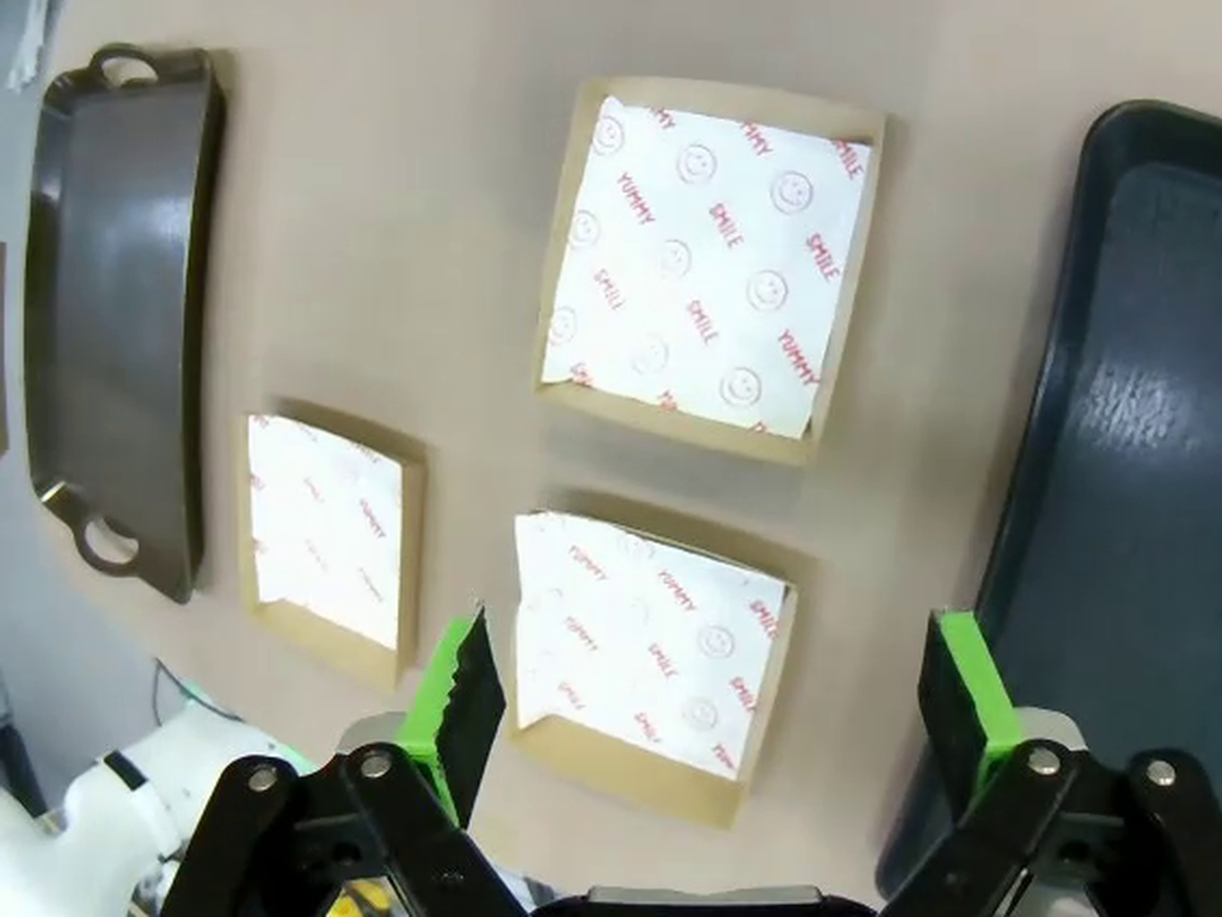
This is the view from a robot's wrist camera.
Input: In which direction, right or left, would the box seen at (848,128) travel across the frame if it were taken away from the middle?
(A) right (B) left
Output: (A) right
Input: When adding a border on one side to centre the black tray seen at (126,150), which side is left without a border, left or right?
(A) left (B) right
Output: (B) right
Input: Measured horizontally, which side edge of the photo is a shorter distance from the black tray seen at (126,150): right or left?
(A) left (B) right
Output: (A) left
